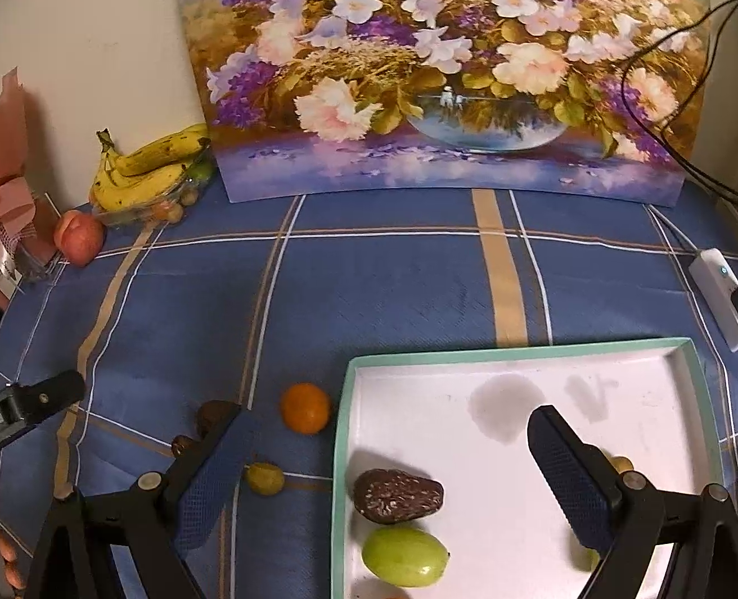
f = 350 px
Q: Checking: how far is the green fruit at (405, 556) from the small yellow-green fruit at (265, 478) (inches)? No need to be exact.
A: Straight line: 4 in.
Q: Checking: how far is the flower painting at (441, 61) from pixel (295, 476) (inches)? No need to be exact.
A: Straight line: 15 in.
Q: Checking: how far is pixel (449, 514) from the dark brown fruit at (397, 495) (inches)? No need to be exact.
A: Straight line: 2 in.
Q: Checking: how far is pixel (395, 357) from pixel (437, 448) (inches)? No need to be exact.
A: Straight line: 3 in.
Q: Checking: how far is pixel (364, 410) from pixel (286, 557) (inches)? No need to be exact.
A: Straight line: 5 in.
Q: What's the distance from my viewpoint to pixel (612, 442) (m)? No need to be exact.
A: Around 0.19 m.
